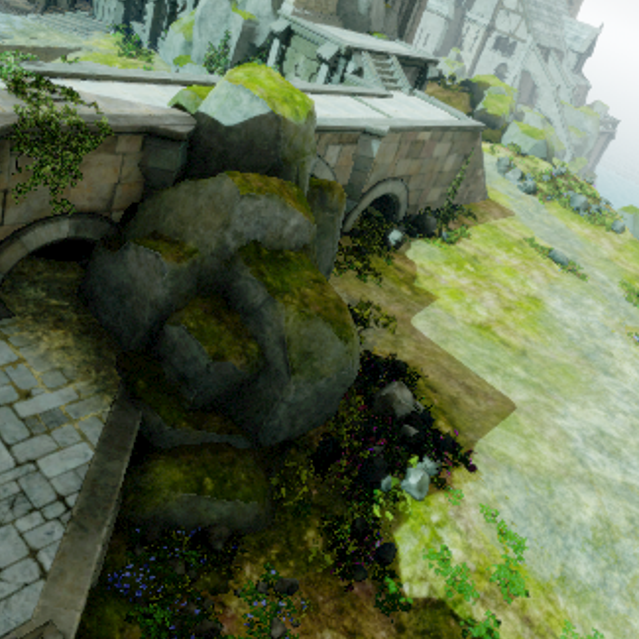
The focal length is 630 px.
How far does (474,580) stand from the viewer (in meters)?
14.5

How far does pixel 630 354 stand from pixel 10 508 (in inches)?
889

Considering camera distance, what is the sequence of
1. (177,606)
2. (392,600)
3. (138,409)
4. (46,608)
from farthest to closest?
(138,409), (392,600), (177,606), (46,608)

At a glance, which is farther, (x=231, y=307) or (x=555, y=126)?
(x=555, y=126)

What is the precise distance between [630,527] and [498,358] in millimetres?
6639

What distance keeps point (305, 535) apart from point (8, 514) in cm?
609

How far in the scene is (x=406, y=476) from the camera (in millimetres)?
15458

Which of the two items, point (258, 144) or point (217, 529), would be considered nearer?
point (217, 529)

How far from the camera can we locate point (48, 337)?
52.3 ft

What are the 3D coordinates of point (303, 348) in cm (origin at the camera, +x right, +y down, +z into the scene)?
(-34, 61, 1474)

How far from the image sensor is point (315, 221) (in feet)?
59.2

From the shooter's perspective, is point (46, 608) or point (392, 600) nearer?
point (46, 608)

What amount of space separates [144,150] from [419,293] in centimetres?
1174

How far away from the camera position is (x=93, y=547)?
39.2 ft

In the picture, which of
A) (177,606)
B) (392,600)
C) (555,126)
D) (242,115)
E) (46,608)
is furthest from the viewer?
(555,126)

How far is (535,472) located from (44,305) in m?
13.9

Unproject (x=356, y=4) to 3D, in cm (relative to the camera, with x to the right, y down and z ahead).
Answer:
(206, -1732, 3291)

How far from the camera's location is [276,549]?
14408 millimetres

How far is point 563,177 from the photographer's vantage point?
41312 millimetres

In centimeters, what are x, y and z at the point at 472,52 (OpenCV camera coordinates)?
(1759, -3081, 6891)

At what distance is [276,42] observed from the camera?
31.1 meters

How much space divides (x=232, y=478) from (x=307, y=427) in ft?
7.60

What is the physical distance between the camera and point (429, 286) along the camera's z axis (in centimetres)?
2462
